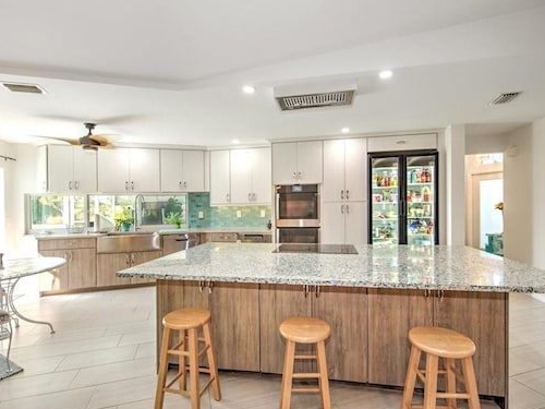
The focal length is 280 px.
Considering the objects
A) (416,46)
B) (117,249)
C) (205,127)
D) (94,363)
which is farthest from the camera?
(117,249)

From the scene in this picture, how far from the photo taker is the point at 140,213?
5.04 meters

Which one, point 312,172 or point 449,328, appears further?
point 312,172

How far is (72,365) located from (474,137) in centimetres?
589

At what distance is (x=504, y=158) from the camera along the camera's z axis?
4487 mm

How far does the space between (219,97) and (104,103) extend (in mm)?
1191

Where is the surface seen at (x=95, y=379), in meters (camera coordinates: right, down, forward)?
(-1.31, 1.30, 2.16)

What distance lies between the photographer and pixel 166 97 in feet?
8.91

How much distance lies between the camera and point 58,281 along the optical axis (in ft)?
14.0

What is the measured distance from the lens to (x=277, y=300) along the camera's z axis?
198 cm

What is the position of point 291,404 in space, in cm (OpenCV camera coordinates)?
(13, 128, 183)

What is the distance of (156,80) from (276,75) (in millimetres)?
1065

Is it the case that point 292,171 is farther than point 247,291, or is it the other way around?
point 292,171

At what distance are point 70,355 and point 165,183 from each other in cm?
288

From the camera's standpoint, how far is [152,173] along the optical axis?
4.82 meters

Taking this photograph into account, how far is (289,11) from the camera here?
1666mm

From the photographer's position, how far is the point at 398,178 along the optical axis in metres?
3.88

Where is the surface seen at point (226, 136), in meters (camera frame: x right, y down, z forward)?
(-0.69, -1.02, 4.29)

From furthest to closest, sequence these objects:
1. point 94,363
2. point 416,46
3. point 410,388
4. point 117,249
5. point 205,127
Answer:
point 117,249 > point 205,127 > point 94,363 > point 416,46 > point 410,388

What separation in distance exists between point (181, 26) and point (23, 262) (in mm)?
2831

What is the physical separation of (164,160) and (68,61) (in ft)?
8.91

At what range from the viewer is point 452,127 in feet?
11.7
